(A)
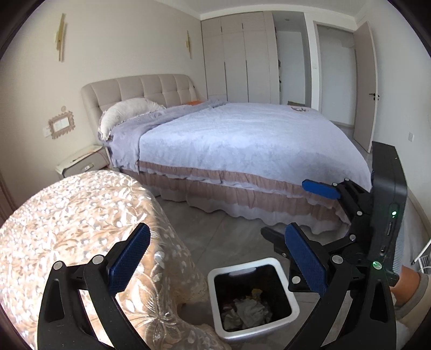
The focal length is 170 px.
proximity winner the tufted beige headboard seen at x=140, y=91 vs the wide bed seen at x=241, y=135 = wide bed
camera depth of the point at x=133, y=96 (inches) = 60.4
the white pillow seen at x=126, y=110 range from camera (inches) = 51.7
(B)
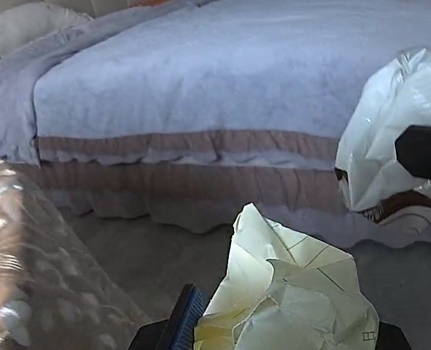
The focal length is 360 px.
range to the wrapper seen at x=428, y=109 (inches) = 3.8
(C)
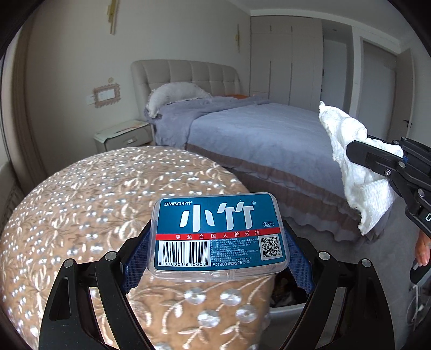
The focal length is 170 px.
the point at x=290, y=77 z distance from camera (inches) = 98.6
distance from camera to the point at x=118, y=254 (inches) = 2.7
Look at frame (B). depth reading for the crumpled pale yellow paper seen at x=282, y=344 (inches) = 3.1
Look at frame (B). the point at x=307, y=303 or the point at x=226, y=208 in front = point at x=307, y=303
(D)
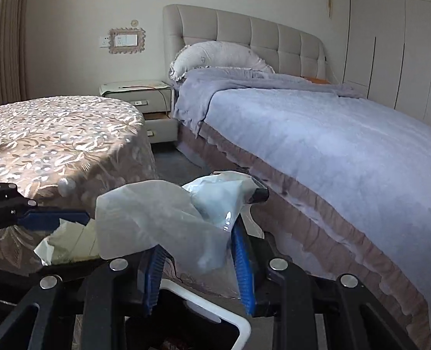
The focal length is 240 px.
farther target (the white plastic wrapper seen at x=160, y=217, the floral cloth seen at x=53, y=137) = floral cloth
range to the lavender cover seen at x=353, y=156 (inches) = 22.1
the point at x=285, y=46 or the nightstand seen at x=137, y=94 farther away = point at x=285, y=46
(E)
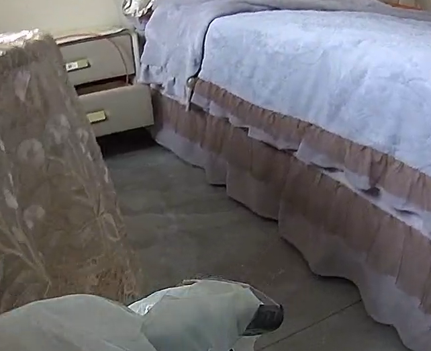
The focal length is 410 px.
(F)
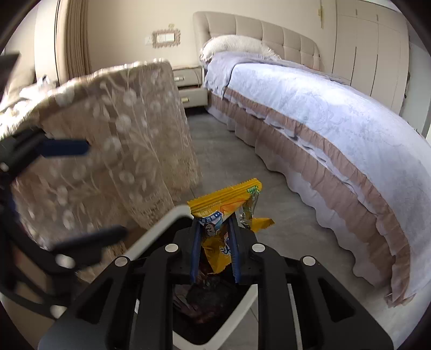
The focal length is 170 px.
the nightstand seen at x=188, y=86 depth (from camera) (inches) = 49.6
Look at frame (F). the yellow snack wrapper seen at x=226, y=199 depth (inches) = 4.5
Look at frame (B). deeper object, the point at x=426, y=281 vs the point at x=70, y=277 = point at x=426, y=281
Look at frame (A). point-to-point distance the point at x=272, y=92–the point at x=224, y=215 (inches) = 105.1
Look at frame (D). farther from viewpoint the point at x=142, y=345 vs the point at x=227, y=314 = point at x=142, y=345
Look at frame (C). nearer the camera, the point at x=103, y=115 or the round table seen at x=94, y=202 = round table seen at x=94, y=202
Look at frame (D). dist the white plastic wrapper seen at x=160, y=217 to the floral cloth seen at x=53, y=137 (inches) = 14.8
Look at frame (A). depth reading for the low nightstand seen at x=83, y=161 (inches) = 38.4
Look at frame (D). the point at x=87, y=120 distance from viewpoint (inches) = 17.4
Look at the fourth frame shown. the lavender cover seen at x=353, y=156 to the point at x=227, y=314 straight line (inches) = 19.4
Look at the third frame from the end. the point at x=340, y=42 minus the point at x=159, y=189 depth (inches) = 94.2
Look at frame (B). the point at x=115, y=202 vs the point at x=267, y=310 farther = point at x=115, y=202
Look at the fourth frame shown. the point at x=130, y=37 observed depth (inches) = 57.2
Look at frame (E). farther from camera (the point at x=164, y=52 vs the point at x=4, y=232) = point at x=164, y=52
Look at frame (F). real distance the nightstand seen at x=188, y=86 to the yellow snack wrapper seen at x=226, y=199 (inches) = 55.6
